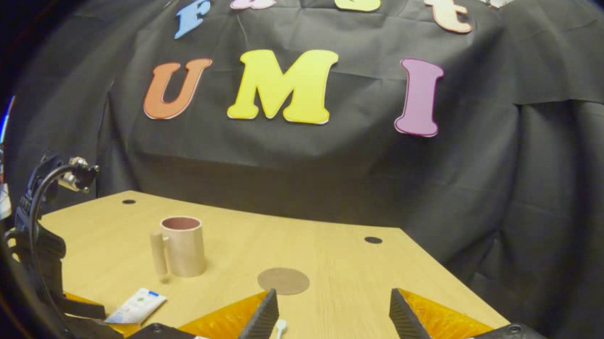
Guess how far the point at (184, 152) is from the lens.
It's roughly 79.1 cm from the lens.
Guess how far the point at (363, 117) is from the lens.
It's roughly 71.5 cm from the lens.
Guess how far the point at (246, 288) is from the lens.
It's roughly 31.9 cm from the lens.
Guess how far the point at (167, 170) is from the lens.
It's roughly 80.7 cm from the lens.
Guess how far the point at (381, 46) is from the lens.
It's roughly 71.5 cm from the lens.
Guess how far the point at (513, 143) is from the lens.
It's roughly 55.9 cm from the lens.
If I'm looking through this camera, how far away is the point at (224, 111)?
Approximately 78.0 cm.
